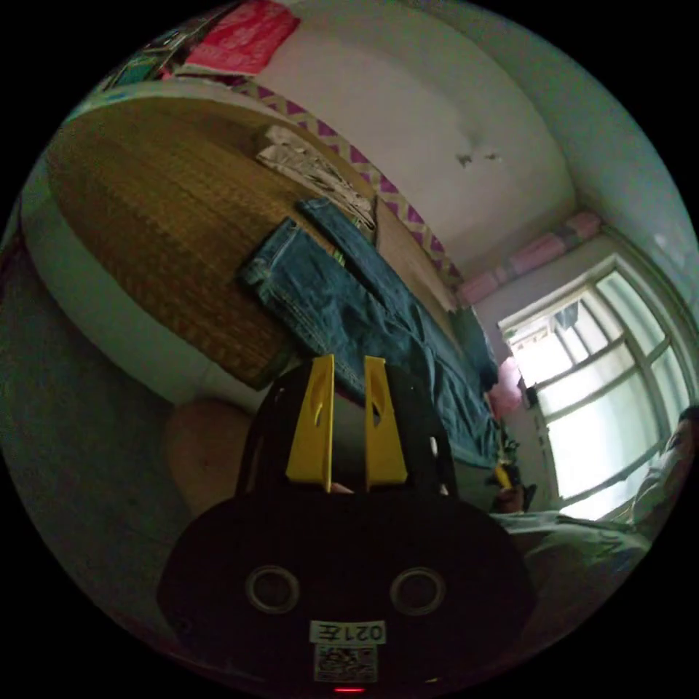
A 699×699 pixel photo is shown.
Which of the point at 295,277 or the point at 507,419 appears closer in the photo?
the point at 295,277

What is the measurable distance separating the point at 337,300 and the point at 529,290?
229.4cm

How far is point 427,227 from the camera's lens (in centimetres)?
176.4

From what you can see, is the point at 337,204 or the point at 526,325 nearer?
the point at 337,204

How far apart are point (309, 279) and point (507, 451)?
151.4cm

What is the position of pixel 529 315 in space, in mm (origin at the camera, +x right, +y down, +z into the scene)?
(1719, -389, 1551)

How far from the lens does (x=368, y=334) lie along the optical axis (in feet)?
0.958

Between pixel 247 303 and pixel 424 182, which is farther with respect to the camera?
pixel 424 182

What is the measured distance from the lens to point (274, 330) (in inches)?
7.14

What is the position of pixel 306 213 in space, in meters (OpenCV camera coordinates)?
(-0.084, -0.249, 0.306)

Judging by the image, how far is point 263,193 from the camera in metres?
0.247

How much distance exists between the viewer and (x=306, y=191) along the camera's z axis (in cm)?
37.2

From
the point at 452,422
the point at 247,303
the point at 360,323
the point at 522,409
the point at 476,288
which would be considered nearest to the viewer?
the point at 247,303

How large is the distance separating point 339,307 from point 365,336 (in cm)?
5.5

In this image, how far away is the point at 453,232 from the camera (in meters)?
1.768

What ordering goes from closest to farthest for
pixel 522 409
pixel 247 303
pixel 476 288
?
pixel 247 303 → pixel 522 409 → pixel 476 288

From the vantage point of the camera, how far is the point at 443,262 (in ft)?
6.624

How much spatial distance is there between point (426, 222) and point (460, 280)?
2.676 feet

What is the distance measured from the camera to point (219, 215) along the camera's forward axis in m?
0.169

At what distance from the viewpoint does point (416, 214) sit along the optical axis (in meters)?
1.676

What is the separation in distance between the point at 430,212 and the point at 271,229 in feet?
6.792

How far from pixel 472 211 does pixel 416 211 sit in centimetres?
60.1

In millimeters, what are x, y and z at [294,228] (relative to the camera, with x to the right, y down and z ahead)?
(-77, -163, 228)
